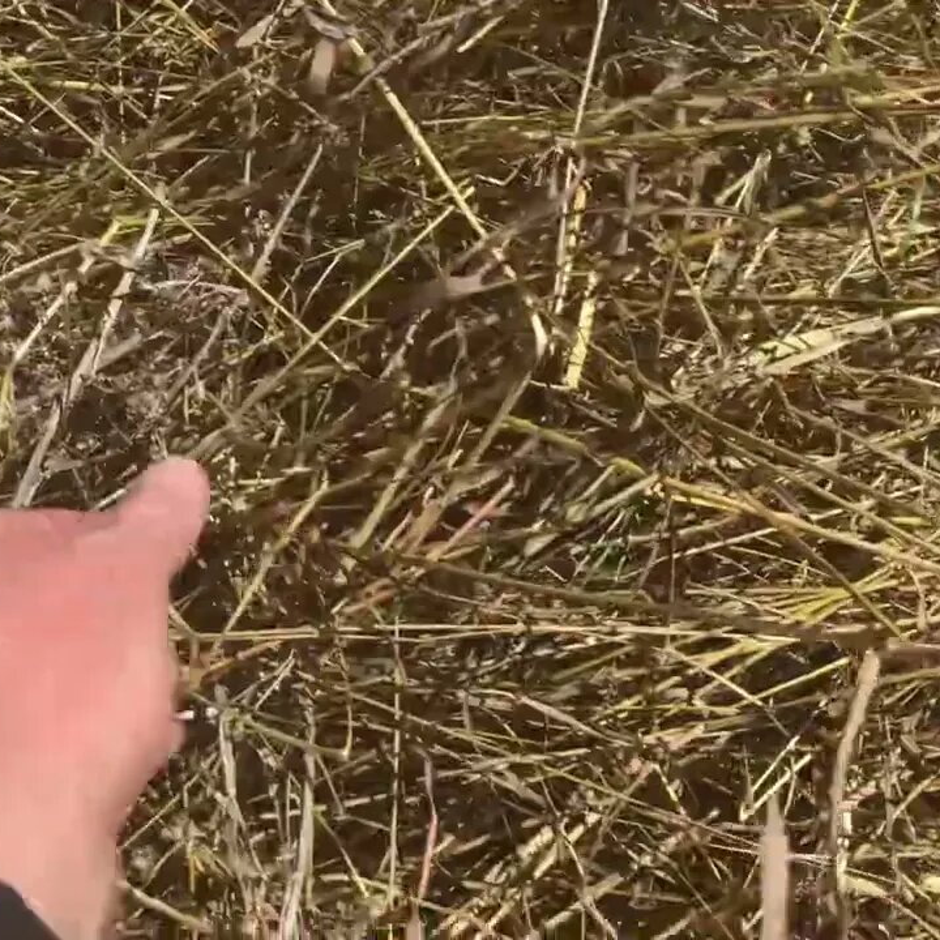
The z-distance from the camera to the thick dry stick at (838, 781) is 63.3 centimetres.
